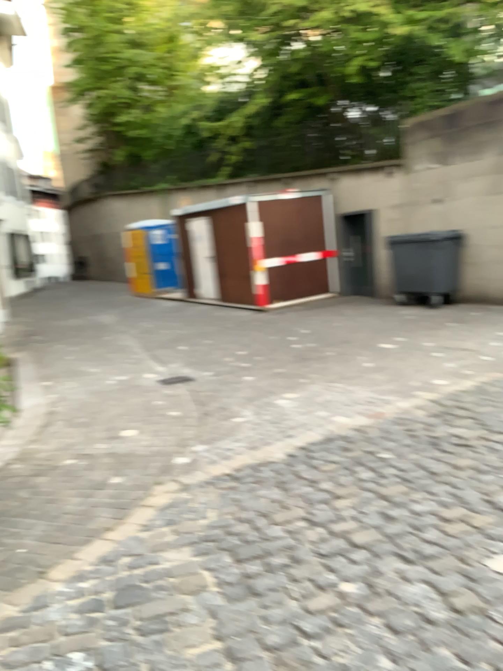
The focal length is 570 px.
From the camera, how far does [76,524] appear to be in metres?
3.29

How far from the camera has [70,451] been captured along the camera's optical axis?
14.8ft

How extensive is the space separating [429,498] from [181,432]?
2.25 m

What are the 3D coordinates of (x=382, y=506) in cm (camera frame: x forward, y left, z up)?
(319, -73, -97)

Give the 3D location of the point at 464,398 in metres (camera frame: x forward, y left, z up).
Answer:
(4.97, -1.86, -0.57)

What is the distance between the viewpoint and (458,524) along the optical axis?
290cm

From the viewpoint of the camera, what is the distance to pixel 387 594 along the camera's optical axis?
239 centimetres

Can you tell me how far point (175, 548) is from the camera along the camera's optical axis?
2.95m

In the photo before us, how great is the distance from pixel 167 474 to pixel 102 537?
34.5 inches

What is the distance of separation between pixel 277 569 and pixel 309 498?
0.77 metres

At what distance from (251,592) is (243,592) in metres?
0.04

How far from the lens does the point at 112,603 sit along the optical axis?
2.51 metres

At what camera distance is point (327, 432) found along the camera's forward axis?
4543 mm

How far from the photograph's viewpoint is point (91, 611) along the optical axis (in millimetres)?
2463

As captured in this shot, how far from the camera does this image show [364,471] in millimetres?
3697

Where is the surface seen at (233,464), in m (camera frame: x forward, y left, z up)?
(4.06, 0.14, -0.94)
